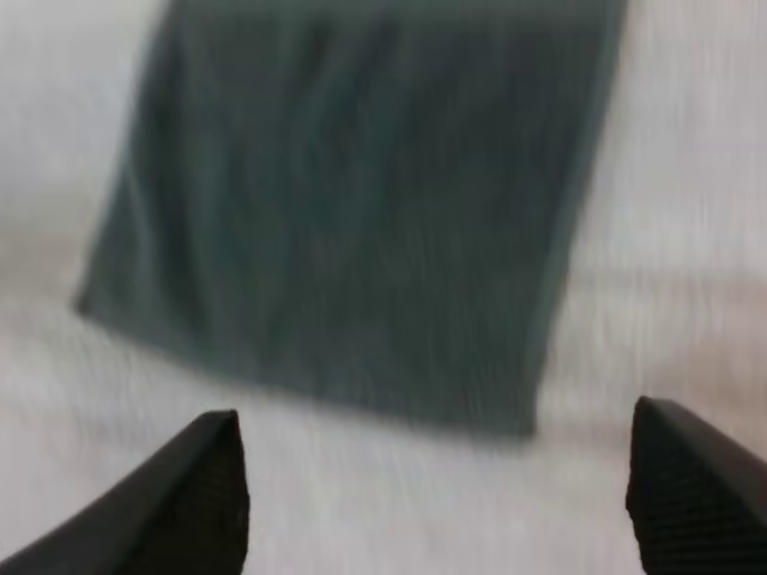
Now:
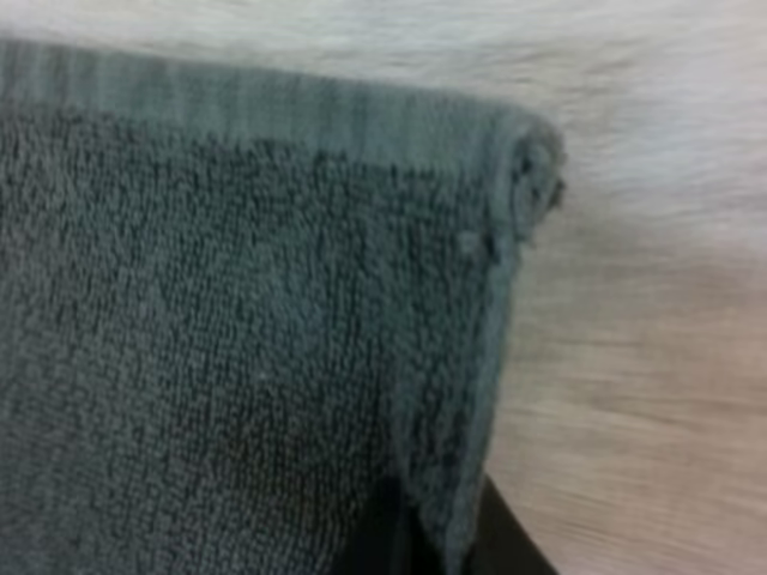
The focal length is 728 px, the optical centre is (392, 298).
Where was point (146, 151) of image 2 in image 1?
out of view
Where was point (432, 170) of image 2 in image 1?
out of view
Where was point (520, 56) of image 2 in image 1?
out of view
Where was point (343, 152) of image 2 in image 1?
out of view
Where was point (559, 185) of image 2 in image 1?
out of view
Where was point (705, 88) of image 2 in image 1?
out of view
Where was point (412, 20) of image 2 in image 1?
out of view
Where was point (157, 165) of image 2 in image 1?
out of view
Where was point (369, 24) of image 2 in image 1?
out of view
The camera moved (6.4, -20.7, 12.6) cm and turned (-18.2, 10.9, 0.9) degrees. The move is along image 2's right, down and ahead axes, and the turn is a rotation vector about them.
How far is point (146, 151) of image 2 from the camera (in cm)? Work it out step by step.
Match in image 1: out of view, so can't triangulate
Depth ≈ 14.0 cm
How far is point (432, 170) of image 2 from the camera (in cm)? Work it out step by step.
Match in image 1: out of view, so can't triangulate
Depth ≈ 12.1 cm
